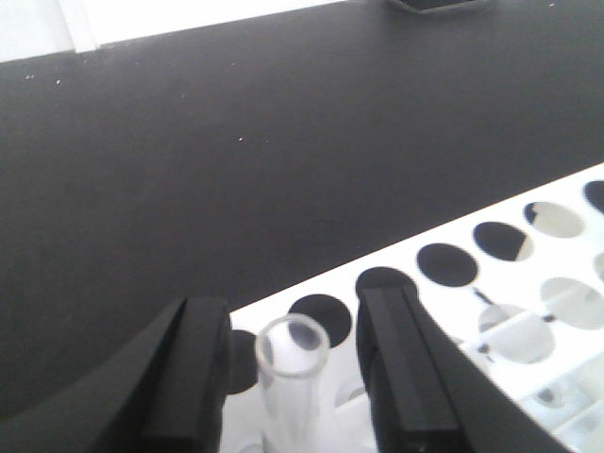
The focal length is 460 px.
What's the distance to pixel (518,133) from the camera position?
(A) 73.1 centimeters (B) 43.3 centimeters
(B) 43.3 centimeters
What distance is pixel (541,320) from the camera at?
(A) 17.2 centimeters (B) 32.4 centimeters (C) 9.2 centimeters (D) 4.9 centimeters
(A) 17.2 centimeters
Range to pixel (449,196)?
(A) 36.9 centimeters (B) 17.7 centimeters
(A) 36.9 centimeters
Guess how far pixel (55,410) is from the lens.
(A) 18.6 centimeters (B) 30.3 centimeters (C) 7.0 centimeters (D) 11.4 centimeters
(C) 7.0 centimeters
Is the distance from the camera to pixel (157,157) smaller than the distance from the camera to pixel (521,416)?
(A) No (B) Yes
(A) No
